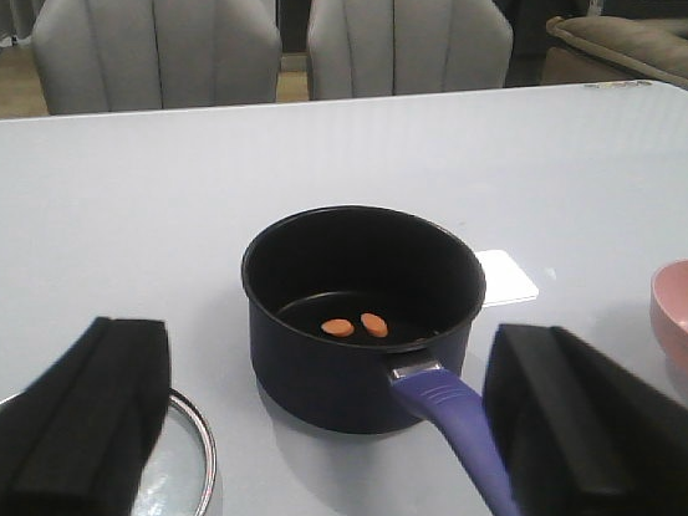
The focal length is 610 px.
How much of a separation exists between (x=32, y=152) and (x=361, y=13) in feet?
2.765

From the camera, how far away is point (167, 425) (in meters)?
0.413

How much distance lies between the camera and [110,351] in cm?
9.5

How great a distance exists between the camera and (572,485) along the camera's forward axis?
0.078 meters

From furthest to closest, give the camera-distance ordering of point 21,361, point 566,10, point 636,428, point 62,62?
point 566,10 > point 62,62 > point 21,361 > point 636,428

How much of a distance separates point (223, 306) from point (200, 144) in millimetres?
347

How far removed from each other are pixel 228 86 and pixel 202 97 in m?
0.070

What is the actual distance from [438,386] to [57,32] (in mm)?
1121

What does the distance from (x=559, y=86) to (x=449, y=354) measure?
832mm

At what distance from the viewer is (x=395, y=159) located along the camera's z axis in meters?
0.787

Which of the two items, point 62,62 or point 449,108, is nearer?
point 449,108

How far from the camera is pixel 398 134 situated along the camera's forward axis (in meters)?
0.857

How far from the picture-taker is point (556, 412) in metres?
0.087

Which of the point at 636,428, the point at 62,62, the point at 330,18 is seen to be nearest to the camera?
the point at 636,428

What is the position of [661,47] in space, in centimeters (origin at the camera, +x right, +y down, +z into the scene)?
(82.3, -54.7, 158.8)

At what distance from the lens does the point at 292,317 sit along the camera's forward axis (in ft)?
1.658

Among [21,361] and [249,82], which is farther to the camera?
[249,82]

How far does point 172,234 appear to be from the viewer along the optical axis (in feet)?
2.004

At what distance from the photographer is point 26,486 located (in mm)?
70

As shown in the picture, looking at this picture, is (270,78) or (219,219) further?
(270,78)

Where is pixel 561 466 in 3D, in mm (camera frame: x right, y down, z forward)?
(28, 27, 81)

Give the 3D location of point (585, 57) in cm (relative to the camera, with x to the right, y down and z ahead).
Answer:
(70.0, -58.2, 177.0)

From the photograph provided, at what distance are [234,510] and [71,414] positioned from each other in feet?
1.037
